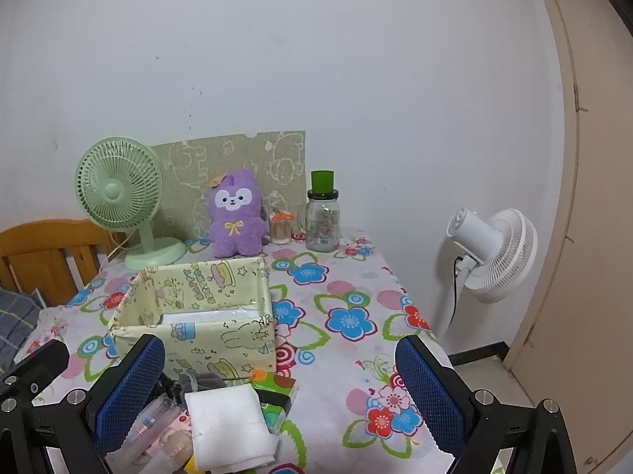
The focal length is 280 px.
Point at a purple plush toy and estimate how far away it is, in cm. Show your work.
Pixel: (235, 215)
Opposite edges: (208, 215), (261, 212)
Size in pixels = √((261 − 208)² + (215 − 212)²) = 53 px
Real size ≈ 12.9 cm
Distance = focal length × real size ÷ size in pixels = 280 × 12.9 ÷ 53 = 68.2 cm
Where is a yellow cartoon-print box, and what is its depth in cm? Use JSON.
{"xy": [209, 332], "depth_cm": 28.5}
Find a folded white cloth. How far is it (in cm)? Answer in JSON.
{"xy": [232, 422], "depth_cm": 22.0}
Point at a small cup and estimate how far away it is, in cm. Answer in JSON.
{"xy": [280, 226], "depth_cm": 69.1}
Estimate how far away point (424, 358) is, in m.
0.09
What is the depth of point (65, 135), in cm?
62.7
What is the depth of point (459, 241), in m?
0.64
